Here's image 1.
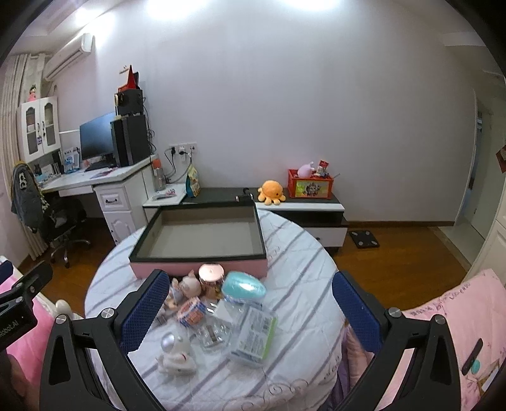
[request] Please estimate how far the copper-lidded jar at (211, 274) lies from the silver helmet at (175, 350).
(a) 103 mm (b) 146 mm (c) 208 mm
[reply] (b)
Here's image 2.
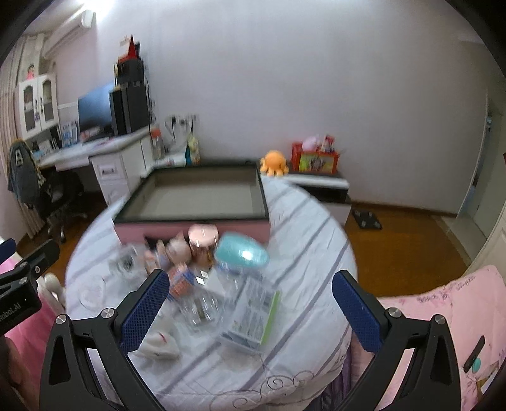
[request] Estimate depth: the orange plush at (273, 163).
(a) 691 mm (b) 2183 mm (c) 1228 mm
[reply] (c)
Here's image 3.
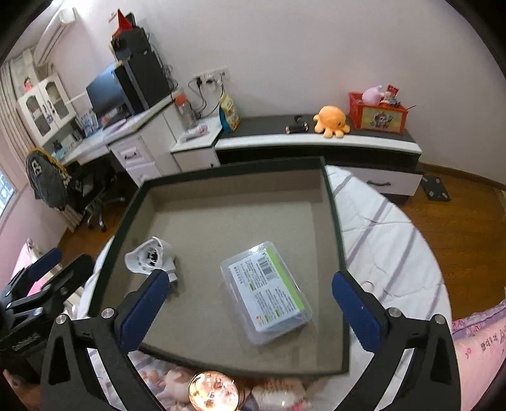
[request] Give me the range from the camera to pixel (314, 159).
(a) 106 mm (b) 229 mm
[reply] (b)
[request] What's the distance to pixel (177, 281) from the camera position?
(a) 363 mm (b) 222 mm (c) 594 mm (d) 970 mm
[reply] (b)
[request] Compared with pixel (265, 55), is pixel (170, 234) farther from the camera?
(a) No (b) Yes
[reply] (a)
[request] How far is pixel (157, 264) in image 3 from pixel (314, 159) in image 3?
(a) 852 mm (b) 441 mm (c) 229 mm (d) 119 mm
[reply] (c)
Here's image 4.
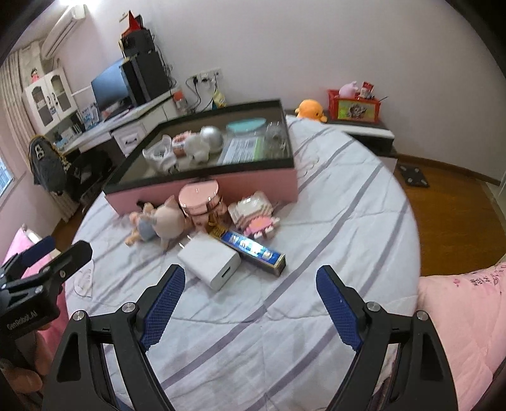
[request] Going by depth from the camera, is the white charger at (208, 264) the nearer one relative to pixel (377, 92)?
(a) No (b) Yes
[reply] (b)
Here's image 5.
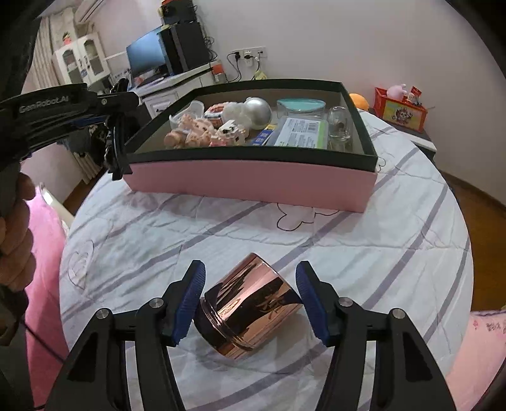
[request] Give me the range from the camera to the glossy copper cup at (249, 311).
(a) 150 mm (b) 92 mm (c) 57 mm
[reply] (b)
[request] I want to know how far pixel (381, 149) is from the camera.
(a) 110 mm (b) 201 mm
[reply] (b)
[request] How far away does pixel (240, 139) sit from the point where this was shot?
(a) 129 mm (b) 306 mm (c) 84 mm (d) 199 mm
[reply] (d)
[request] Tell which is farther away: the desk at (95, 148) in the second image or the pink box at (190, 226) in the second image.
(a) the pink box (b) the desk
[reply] (b)
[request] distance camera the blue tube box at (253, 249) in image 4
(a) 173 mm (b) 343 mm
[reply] (a)
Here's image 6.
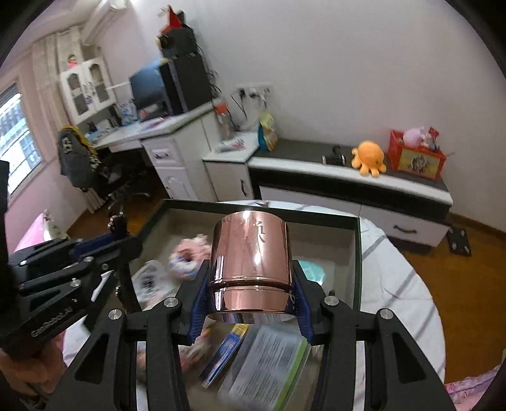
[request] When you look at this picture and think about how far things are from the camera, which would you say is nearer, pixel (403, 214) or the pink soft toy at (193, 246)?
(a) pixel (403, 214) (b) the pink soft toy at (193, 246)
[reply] (b)
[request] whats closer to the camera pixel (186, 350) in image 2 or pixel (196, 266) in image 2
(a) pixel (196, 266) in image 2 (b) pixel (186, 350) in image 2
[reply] (b)
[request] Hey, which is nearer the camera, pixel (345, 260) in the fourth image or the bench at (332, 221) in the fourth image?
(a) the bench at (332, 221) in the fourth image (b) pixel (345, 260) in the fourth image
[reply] (b)
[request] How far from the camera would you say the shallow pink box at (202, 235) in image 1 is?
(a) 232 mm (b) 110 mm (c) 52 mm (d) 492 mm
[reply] (d)
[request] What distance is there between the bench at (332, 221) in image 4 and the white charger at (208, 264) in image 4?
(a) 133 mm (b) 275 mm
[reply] (a)
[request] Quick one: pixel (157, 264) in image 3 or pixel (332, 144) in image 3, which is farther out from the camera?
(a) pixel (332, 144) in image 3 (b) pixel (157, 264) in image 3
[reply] (a)
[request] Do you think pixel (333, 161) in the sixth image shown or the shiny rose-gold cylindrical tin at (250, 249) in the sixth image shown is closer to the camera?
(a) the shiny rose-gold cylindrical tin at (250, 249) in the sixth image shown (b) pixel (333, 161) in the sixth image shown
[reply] (a)
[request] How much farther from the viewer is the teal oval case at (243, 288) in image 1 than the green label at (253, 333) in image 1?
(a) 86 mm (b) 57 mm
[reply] (b)
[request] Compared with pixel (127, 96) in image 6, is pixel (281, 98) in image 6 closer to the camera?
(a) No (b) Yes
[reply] (b)
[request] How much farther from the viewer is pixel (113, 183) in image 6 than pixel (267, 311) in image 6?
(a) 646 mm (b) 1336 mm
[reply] (b)
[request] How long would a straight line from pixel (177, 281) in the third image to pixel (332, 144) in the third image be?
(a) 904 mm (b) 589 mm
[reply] (a)
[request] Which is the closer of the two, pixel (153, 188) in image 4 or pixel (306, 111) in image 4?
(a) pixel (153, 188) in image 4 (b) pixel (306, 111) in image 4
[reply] (a)
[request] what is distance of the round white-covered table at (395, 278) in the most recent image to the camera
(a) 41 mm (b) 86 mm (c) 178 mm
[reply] (c)
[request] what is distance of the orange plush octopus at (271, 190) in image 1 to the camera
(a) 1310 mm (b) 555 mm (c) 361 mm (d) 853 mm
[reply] (a)
